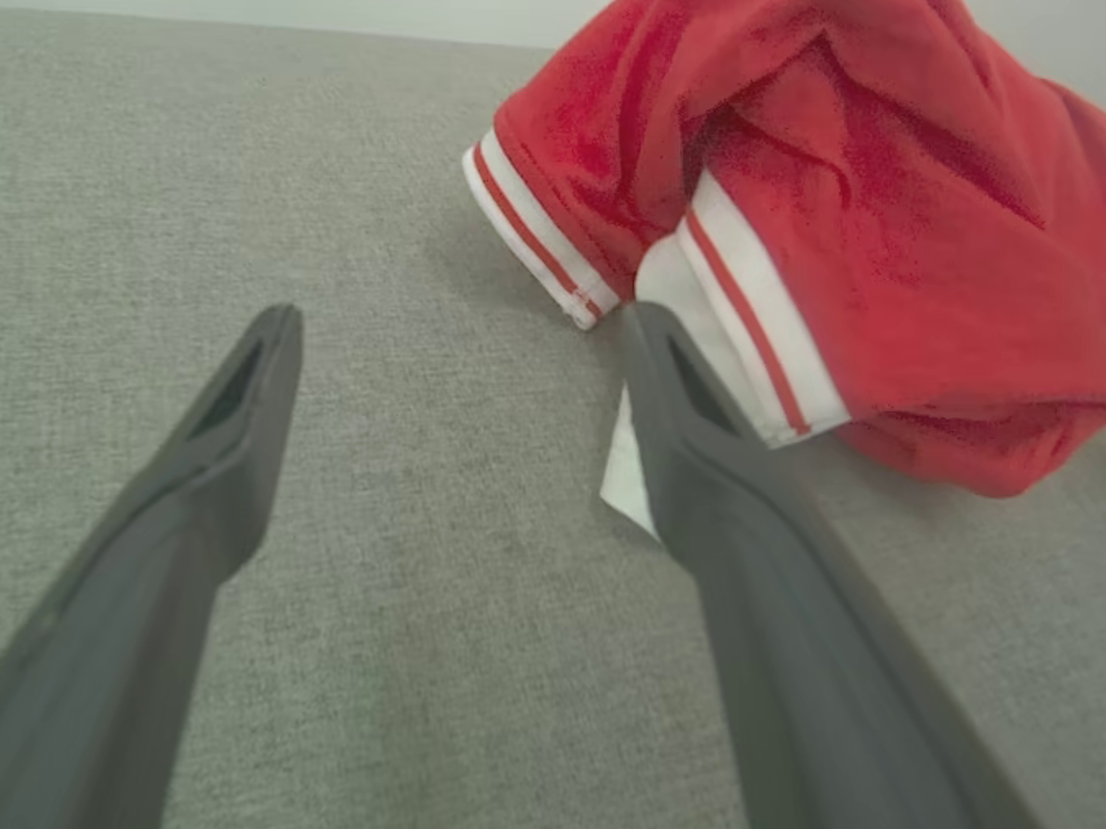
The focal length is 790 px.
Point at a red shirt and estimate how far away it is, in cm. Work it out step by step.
Pixel: (875, 172)
Edges: (612, 3), (1080, 443)
Apparent size = sqrt((1080 - 612)^2 + (443 - 3)^2) = 642 px
True size ≈ 16.4 cm
Distance = focal length * true size / apparent size = 790 * 16.4 / 642 = 20.2 cm
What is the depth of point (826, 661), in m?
0.06
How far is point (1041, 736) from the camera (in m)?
0.18
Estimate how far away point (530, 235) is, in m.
0.23
